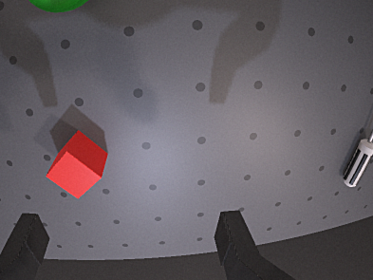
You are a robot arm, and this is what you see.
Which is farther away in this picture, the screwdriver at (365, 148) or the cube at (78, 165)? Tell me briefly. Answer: The screwdriver is farther.
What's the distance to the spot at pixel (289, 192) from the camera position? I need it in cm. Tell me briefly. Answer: The camera is 21.8 cm from the spot at pixel (289, 192).
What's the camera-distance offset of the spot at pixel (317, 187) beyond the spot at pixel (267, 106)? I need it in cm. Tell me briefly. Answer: Looks like 5.4 cm.
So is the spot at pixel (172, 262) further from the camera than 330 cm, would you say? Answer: Nope
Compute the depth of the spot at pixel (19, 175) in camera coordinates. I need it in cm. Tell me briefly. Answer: Roughly 17.0 cm from the viewpoint.
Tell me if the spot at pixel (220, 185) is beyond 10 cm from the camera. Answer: Yep
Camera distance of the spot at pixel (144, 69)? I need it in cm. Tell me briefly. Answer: The camera is 14.4 cm from the spot at pixel (144, 69).
